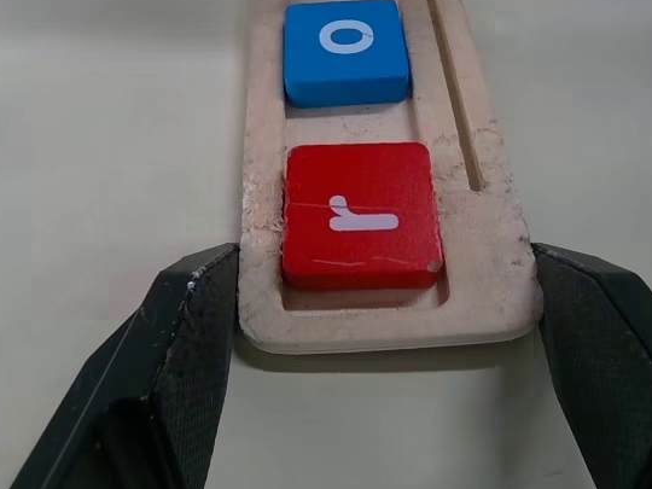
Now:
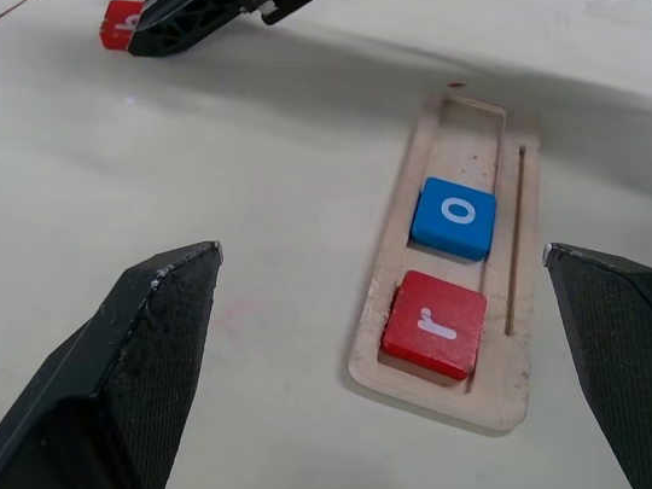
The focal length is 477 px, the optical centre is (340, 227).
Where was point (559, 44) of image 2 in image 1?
out of view
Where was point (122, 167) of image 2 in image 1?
out of view
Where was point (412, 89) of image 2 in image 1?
out of view
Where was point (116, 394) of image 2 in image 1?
on the gripper
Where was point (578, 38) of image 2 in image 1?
out of view
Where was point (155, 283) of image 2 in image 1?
on the gripper
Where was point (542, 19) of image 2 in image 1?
out of view
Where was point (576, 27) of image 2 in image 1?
out of view
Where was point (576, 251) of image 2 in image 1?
on the gripper
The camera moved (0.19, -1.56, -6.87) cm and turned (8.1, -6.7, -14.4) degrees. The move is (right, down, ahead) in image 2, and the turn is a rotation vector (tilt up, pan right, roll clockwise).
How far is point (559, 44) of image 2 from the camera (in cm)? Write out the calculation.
Match in image 1: out of view, so can't triangulate
Estimated depth ~ 31.0 cm
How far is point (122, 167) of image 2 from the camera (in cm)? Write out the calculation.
Match in image 1: out of view, so can't triangulate
Estimated depth ~ 19.9 cm
